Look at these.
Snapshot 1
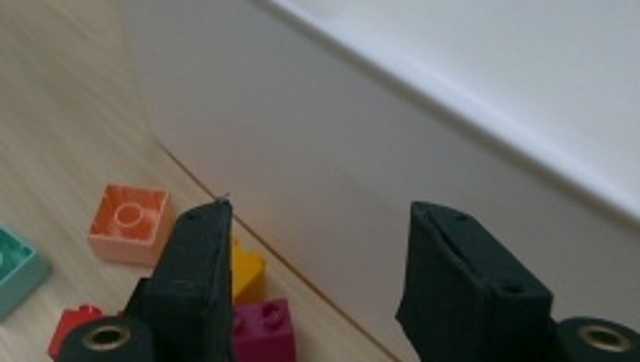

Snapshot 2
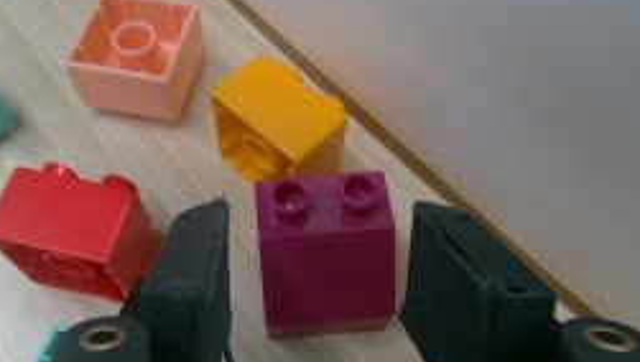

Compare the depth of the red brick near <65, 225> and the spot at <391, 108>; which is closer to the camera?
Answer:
the red brick near <65, 225>
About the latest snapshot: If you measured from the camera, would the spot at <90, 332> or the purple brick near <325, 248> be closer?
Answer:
the spot at <90, 332>
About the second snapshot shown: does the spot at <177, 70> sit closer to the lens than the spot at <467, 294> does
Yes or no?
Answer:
no
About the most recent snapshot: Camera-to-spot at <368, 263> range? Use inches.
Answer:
about 4.9 in
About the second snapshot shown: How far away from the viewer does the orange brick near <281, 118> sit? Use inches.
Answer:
about 5.5 in
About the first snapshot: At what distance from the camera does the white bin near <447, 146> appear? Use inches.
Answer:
about 5.3 in
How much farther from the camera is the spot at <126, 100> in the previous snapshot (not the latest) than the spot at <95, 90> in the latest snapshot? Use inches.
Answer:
6.4 in
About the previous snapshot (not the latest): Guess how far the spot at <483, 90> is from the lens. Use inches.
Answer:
about 13.2 in
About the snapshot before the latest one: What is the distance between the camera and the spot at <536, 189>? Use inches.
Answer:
about 4.8 in
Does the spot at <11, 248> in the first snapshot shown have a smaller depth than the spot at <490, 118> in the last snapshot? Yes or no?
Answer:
no
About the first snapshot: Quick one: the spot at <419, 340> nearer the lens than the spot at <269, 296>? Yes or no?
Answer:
yes
